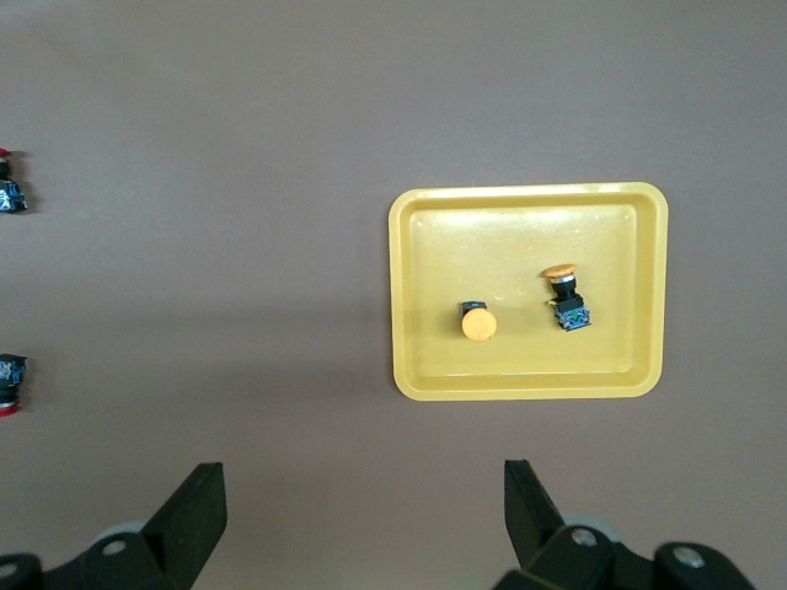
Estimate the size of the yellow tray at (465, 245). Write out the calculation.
Real span ≈ 33.3 cm
Edge pixels: (391, 296), (664, 288)
Span in pixels = √((664 − 391)² + (296 − 288)²) = 273 px
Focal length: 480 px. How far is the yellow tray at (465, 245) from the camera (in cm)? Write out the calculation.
Distance from the camera = focal length × real span / span in pixels = 480 × 33.3 / 273 = 58.5 cm
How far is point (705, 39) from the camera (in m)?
0.558
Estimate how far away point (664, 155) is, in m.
0.577
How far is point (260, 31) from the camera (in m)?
0.580
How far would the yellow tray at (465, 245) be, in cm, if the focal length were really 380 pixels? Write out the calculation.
Distance from the camera = focal length × real span / span in pixels = 380 × 33.3 / 273 = 46.4 cm
